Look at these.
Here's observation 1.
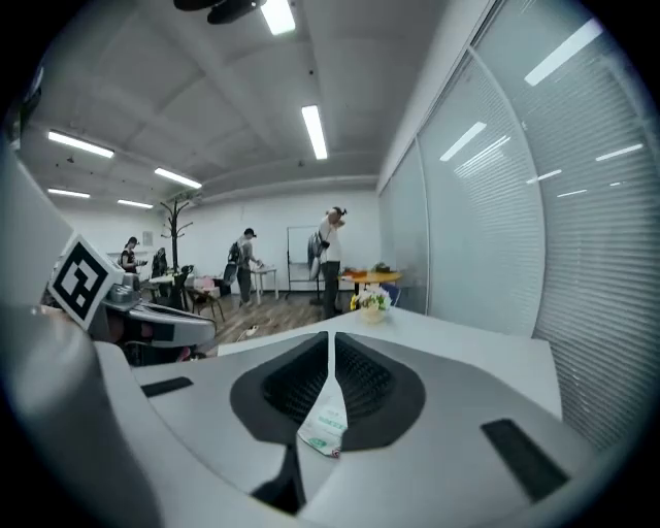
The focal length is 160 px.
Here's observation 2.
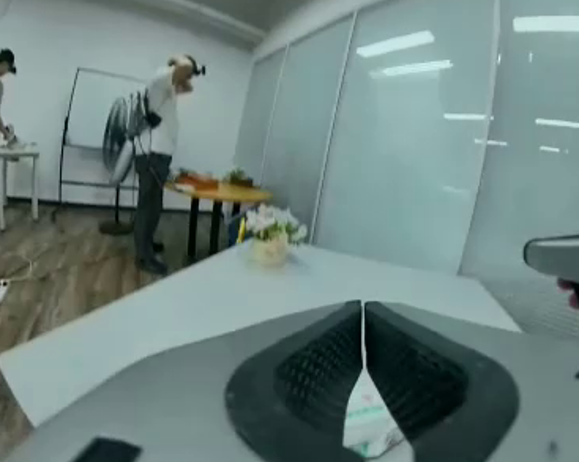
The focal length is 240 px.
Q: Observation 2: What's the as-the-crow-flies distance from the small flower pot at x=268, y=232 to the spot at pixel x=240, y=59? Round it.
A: 12ft.
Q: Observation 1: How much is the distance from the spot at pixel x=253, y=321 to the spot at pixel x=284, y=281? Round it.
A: 6ft.
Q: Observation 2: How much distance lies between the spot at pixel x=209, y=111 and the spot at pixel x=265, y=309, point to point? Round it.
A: 12ft.
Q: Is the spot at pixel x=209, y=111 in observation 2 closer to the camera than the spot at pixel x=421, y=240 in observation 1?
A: No.
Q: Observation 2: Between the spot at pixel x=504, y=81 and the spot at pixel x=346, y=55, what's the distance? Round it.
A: 4ft.
